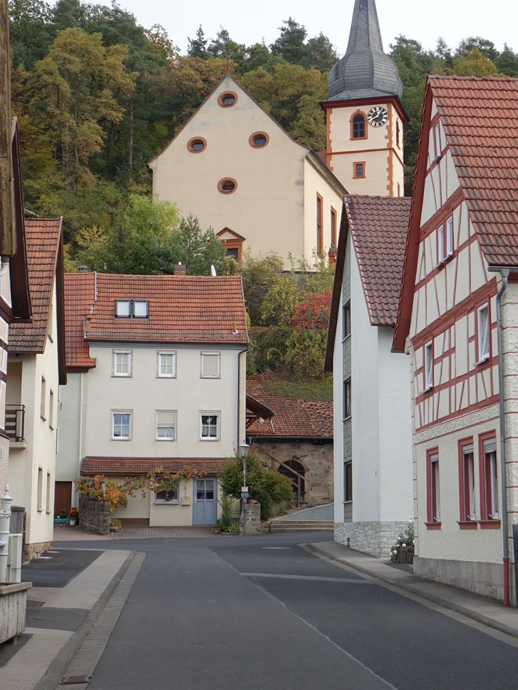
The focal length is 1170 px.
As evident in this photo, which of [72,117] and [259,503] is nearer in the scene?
[259,503]

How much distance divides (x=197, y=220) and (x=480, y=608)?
51779mm

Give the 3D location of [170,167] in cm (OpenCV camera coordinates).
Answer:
(-529, -1063, 6964)

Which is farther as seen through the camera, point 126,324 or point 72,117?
point 72,117

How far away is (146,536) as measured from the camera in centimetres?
4326

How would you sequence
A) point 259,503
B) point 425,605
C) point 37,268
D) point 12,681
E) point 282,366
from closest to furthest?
point 12,681
point 425,605
point 37,268
point 259,503
point 282,366

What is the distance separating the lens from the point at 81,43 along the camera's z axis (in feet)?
256

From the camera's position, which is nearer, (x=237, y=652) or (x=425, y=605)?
(x=237, y=652)

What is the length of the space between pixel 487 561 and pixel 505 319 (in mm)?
4219

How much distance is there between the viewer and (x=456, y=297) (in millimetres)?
22410

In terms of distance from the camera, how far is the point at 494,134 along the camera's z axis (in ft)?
72.1

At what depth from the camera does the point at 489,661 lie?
12.7 metres

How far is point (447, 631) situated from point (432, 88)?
38.7 ft

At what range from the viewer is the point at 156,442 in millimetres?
48919

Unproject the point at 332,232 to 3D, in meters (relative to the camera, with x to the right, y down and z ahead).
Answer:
(4.62, -7.08, 73.14)

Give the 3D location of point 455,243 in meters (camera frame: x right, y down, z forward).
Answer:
(3.78, -1.94, 22.38)

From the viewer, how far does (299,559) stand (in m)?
30.1

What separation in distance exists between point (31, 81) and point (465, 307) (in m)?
58.7

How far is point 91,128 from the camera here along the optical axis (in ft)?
250

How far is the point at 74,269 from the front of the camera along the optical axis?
2557 inches

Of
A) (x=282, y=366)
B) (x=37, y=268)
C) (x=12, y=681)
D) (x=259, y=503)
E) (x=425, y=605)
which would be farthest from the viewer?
(x=282, y=366)

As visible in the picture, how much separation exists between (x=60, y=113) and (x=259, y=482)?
38.5m

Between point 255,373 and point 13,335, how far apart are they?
3243 cm
